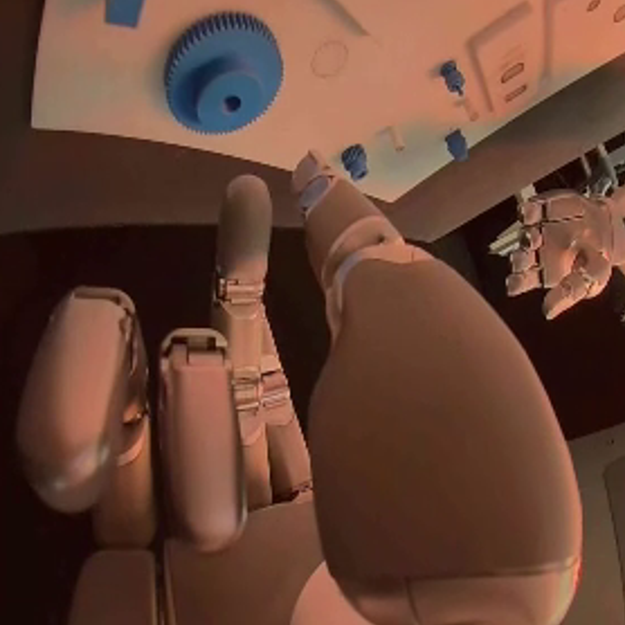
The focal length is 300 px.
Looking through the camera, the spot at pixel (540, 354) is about 2.362 meters away.
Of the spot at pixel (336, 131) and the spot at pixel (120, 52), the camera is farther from the spot at pixel (336, 131).
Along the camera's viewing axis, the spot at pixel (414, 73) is 0.187 meters out.
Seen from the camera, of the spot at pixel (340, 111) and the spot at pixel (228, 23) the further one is the spot at pixel (340, 111).
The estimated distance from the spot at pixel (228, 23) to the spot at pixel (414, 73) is 0.141 meters.
